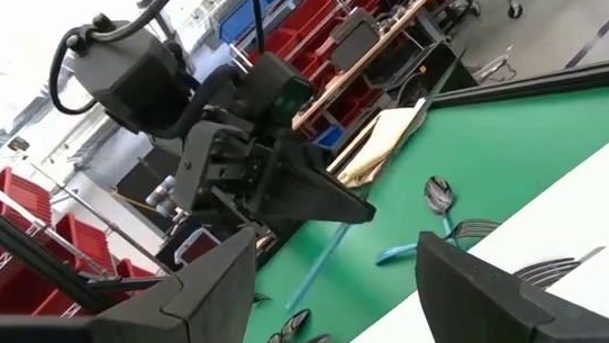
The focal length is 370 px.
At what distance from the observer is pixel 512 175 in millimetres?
374

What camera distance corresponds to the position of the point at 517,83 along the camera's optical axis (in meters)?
0.483

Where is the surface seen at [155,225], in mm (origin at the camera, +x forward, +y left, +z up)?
(3415, 1413, -512)

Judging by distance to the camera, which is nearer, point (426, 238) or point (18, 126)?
point (426, 238)

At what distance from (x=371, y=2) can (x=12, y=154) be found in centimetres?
362.2

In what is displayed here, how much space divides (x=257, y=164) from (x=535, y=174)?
273mm

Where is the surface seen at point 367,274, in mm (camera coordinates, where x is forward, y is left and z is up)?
(440, -77, -126)

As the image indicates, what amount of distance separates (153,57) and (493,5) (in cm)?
438.1

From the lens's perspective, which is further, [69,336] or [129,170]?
[129,170]

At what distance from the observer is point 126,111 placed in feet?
0.828

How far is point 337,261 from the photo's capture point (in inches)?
20.52

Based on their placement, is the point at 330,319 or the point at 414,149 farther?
the point at 414,149

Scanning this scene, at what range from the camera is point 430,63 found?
2.278m

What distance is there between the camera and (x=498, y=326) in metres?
0.067

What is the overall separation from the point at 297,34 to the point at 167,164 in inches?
69.33

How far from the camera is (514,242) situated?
0.256 meters

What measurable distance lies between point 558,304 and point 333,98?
3064mm

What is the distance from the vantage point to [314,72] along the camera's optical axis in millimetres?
3357

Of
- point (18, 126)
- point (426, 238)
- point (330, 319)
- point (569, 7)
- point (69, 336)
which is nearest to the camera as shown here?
point (69, 336)

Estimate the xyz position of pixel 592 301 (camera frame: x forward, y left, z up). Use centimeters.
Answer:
(20.0, -16.1, -7.3)

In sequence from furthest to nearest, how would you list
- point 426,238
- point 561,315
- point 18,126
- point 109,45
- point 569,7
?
point 18,126
point 569,7
point 109,45
point 426,238
point 561,315

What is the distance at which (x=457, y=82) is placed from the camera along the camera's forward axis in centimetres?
228.6

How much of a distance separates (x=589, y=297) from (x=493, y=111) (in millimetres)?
356
